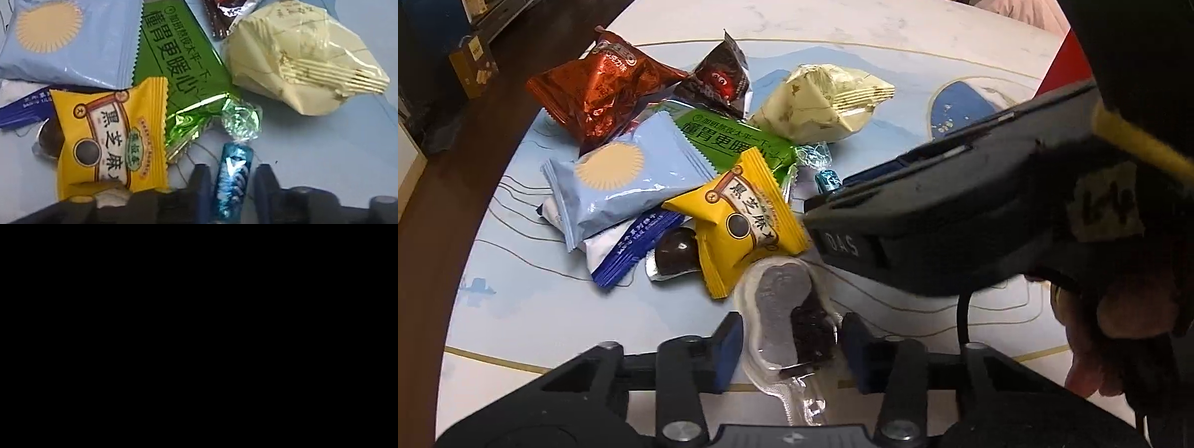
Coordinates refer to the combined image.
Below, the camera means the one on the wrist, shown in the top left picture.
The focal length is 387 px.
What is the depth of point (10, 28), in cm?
17.9
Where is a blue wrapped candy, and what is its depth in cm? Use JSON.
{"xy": [233, 179], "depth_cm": 13.5}
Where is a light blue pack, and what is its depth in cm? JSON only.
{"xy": [70, 41], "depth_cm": 17.9}
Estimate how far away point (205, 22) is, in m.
0.225
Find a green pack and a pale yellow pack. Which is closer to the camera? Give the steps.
Green pack: pixel (179, 46), depth ≈ 18.9 cm
Pale yellow pack: pixel (303, 57), depth ≈ 14.8 cm
Depths: 14.8 < 18.9
Answer: pale yellow pack
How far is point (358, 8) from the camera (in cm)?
23.0
